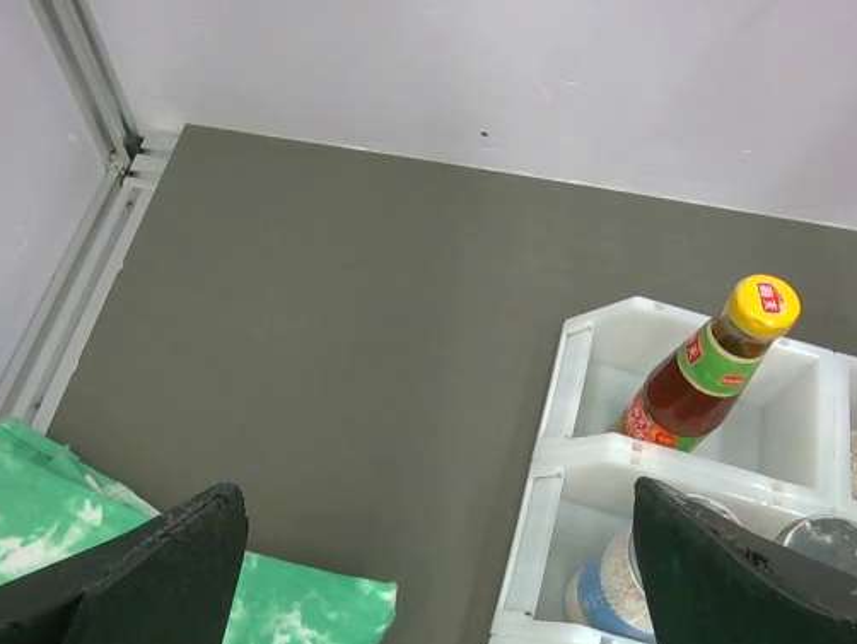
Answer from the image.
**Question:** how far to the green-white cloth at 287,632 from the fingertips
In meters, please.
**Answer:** ~0.266 meters

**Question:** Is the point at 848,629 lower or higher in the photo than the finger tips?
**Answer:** lower

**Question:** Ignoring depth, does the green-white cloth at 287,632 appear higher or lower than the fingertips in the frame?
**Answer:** lower

